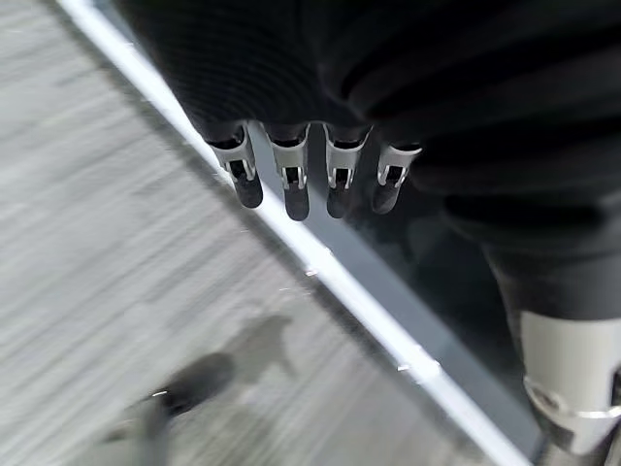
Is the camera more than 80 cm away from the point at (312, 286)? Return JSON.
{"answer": false}
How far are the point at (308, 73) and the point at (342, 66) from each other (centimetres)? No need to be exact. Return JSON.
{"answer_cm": 1}
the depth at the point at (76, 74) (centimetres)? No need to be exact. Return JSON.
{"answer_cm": 60}
